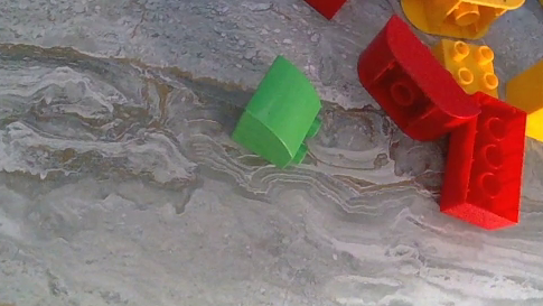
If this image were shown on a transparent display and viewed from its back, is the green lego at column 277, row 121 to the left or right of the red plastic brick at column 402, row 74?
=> right
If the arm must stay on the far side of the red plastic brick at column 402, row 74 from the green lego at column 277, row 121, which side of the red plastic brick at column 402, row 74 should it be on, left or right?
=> right
